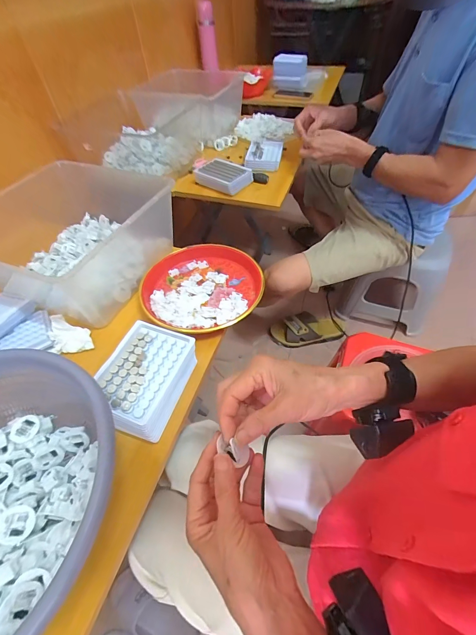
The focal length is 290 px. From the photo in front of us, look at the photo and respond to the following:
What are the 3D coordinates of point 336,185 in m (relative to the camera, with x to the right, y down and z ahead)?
(0.325, -0.436, 0.958)

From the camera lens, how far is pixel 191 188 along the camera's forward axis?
0.794 metres

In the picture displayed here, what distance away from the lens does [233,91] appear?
102.7 centimetres

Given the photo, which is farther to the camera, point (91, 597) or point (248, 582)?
point (91, 597)

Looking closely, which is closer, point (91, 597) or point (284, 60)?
point (91, 597)

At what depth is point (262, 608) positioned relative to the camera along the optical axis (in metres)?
0.194

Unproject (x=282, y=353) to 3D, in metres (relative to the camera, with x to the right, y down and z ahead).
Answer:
(0.161, 0.131, 1.055)

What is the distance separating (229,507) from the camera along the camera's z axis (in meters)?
0.225

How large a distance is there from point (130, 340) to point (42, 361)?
0.105 m

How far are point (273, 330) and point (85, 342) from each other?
68.0 cm

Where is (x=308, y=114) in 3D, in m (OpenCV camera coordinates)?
(0.181, -0.525, 0.752)

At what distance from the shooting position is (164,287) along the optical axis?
1.826ft

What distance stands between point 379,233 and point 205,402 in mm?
700

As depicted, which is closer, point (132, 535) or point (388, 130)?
point (132, 535)

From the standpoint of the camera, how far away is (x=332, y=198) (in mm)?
1010

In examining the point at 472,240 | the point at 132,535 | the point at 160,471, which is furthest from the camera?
the point at 472,240

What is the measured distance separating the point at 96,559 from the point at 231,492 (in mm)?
250

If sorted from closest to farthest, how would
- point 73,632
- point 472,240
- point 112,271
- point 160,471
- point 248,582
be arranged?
point 248,582 → point 73,632 → point 160,471 → point 112,271 → point 472,240

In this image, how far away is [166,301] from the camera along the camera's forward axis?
522 mm

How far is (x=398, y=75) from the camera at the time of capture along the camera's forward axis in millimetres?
707

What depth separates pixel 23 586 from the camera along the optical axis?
0.838 feet

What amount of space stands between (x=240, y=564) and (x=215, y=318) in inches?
13.51

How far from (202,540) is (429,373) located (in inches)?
10.71
